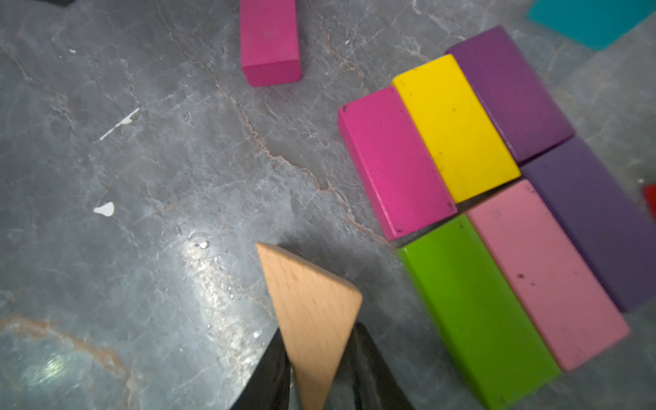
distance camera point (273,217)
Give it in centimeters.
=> 11 centimeters
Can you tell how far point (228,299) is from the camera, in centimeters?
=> 11 centimeters
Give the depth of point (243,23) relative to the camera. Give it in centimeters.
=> 12 centimeters
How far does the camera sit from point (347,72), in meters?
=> 0.12 meters
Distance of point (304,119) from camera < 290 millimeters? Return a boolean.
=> true
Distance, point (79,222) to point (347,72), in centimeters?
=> 16 centimeters
